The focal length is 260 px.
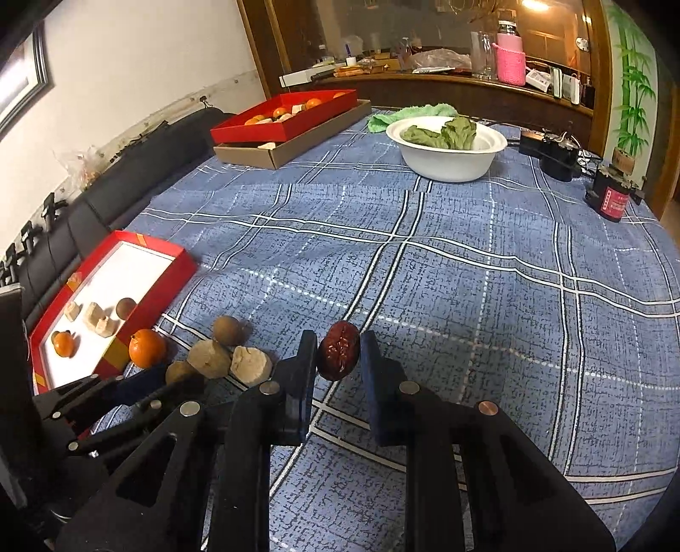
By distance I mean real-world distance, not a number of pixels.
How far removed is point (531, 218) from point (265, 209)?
11.75 inches

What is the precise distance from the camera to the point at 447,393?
0.129 metres

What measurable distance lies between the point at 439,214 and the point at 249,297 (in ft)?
0.619

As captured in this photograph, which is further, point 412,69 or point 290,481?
point 412,69

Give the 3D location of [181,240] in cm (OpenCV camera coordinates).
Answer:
(-20.6, -4.8, 30.2)

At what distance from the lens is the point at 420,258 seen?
20.0 centimetres

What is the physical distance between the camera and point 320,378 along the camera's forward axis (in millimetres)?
152

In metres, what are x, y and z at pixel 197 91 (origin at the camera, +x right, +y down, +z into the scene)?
(-0.795, -1.059, 1.052)

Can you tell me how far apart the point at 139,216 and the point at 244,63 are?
4.649ft

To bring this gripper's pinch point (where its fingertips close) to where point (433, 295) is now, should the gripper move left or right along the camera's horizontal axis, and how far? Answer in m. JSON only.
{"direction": "right", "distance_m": 0.067}

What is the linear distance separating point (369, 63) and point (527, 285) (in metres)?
0.965

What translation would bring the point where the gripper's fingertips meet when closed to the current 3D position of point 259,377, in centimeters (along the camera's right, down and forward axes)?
(-4.8, 2.5, 1.8)

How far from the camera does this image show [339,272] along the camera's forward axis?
207mm

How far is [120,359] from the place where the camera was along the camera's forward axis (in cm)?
17.3

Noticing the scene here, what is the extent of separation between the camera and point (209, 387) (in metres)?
0.157

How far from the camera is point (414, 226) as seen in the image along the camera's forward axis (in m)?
0.228

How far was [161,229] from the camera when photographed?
34.6 centimetres

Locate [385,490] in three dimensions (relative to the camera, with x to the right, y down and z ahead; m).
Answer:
(0.025, 0.108, 0.098)

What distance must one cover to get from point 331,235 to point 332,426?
16.5 cm

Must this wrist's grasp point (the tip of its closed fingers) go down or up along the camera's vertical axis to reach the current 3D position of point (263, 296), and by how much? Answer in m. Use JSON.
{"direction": "up", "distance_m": 0.021}

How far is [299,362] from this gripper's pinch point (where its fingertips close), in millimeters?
40

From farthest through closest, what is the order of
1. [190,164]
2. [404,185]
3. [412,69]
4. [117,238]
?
[190,164]
[412,69]
[117,238]
[404,185]

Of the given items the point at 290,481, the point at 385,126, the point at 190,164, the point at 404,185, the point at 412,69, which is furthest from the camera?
the point at 190,164

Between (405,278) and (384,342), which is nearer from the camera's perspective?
(384,342)

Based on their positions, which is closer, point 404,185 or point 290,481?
point 290,481

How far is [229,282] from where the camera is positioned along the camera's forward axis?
0.719 ft

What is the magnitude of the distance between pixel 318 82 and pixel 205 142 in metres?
0.651
